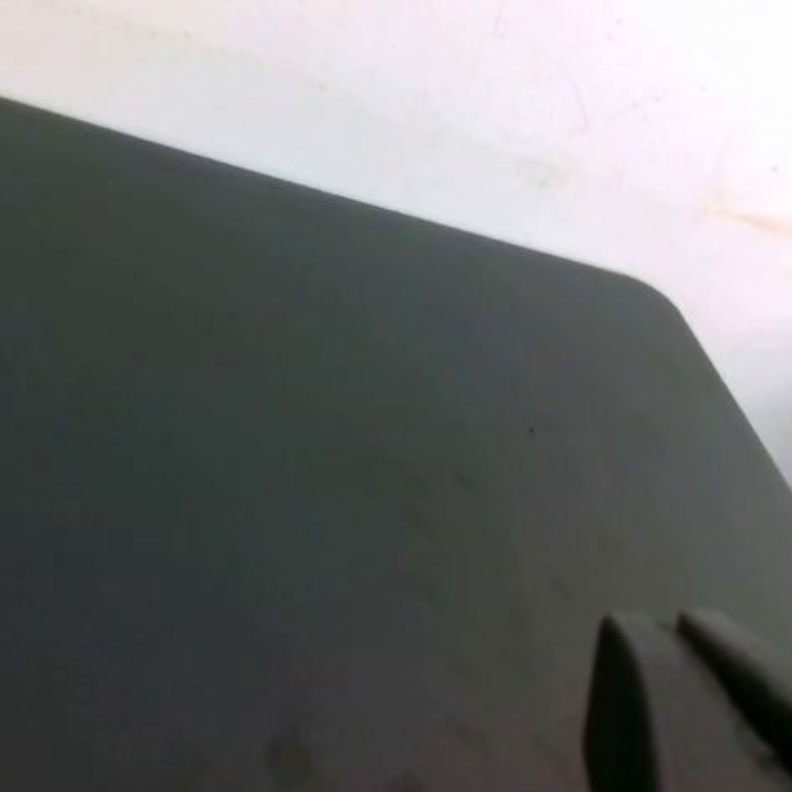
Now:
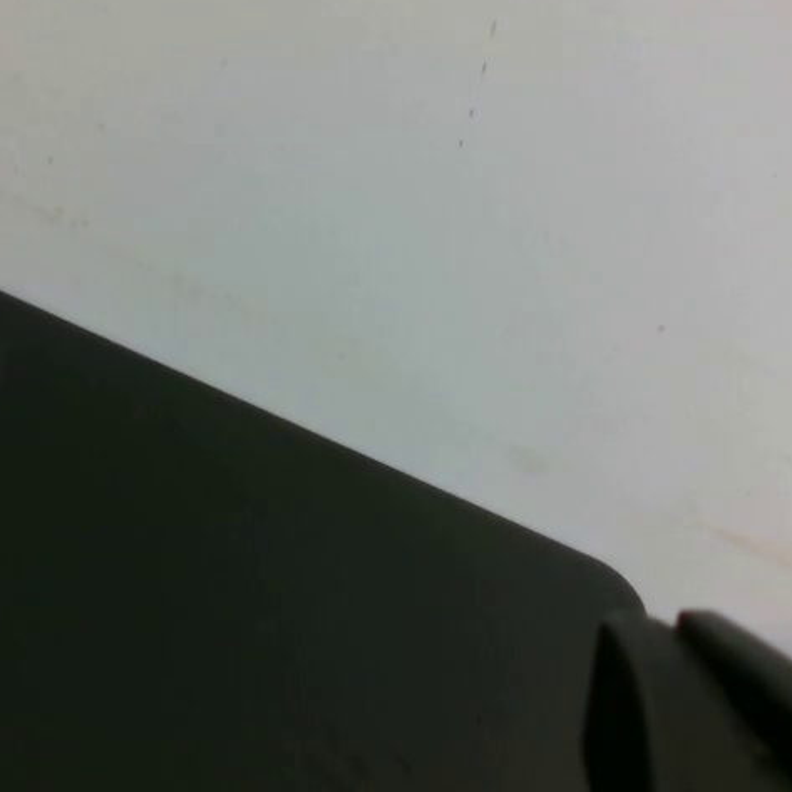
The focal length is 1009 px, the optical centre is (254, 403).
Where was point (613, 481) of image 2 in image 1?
[637, 183]
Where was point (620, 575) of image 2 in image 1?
[654, 289]
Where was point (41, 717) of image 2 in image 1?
[72, 475]
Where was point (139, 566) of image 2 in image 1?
[149, 327]
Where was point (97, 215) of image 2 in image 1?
out of view
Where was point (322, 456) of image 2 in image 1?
[323, 207]
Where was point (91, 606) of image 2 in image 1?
[104, 368]
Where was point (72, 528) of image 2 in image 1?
[68, 297]
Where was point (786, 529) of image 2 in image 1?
out of view
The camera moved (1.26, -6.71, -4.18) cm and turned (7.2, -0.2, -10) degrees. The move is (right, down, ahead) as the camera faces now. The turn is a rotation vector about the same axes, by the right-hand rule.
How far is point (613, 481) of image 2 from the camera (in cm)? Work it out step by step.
Same point in image 1: (637, 183)
Lens distortion: small
Without the rotation = (637, 183) rotated by (-7.2, 0.2, 10) degrees = (656, 381)
Disparity in y = 381 − 481 = -100 px
Pixels from centre = 381 − 403 = -22 px
Depth = (focal length × move down − pixels from centre × move ahead) ÷ disparity = (1009 × (-6.71) − (-22) × (-4.18)) ÷ (-100) = (-6770.39 − 91.96) ÷ (-100) = -6862.35 ÷ (-100) = 68.6 cm
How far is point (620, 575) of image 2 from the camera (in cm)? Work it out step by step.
Same point in image 1: (654, 289)
Lens distortion: small
Without the rotation = (654, 289) rotated by (-7.2, 0.2, 10) degrees = (660, 487)
Disparity in y = 487 − 575 = -88 px
Pixels from centre = 487 − 403 = 84 px
Depth = (focal length × move down − pixels from centre × move ahead) ÷ disparity = (1009 × (-6.71) − 84 × (-4.18)) ÷ (-88) = (-6770.39 − (-351.12)) ÷ (-88) = -6419.27 ÷ (-88) = 72.9 cm
